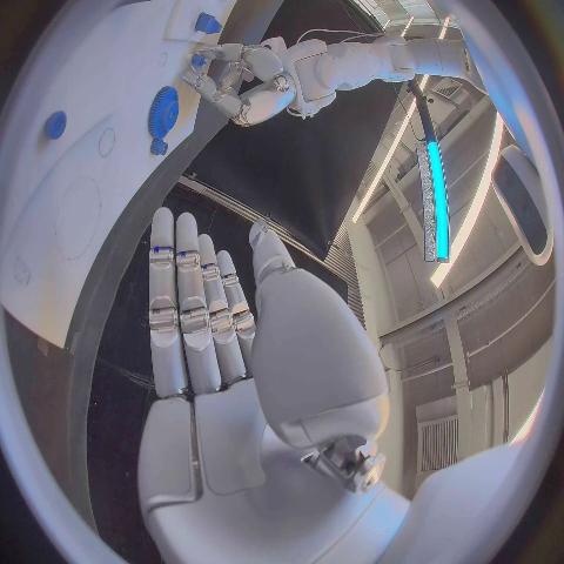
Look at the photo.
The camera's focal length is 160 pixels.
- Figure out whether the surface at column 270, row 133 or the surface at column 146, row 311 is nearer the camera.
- the surface at column 146, row 311
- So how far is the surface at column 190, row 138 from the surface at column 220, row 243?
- 52.9 cm
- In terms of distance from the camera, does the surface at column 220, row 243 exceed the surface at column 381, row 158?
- no
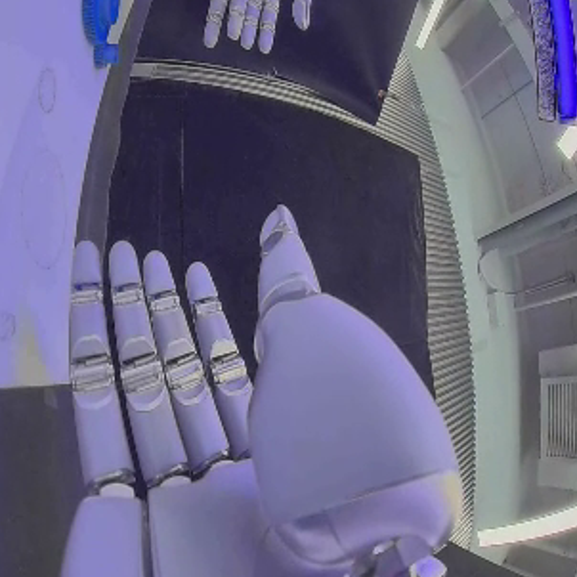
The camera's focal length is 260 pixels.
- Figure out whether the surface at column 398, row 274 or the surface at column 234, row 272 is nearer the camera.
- the surface at column 234, row 272
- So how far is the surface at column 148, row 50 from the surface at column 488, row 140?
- 315.3 cm
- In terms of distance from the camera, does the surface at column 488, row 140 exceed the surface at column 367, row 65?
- yes
